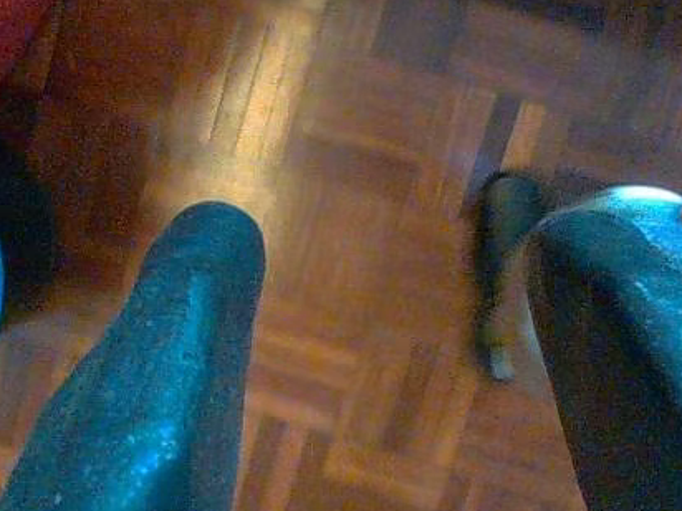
Q1. Estimate the distance from the camera to the parquet floor @ x=360, y=354.
A: 0.366 m
B: 0.666 m
A1. B

Q2. how far away is point x=384, y=128 from the camera in this shot
A: 0.618 m
B: 1.001 m
A2. A

Q3. What's the distance between point x=219, y=252 and the parquet floor @ x=360, y=354?
A: 0.594 m
B: 0.925 m
C: 0.381 m
A3. A

Q4. Find the distance between point x=287, y=442 and the camera.
A: 1.009 m
B: 0.689 m
C: 0.471 m
D: 0.321 m
A4. B

